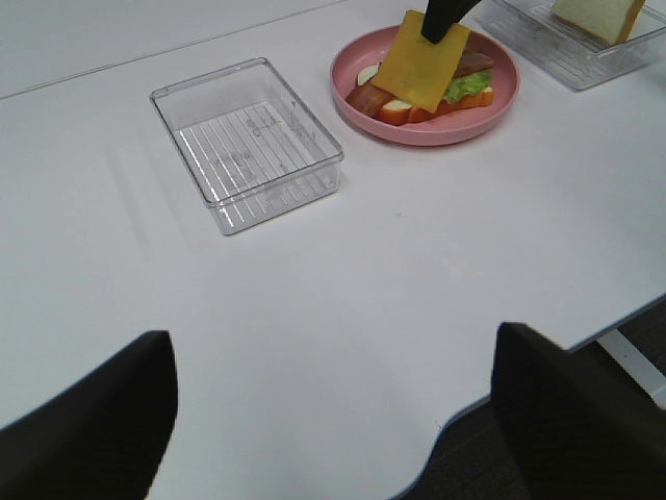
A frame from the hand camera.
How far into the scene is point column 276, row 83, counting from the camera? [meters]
0.557
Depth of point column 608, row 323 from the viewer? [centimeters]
39.8
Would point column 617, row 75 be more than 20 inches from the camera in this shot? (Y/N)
Y.
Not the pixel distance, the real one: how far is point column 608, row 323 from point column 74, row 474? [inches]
16.1
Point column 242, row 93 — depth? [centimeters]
58.4
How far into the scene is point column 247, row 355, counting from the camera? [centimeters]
39.0
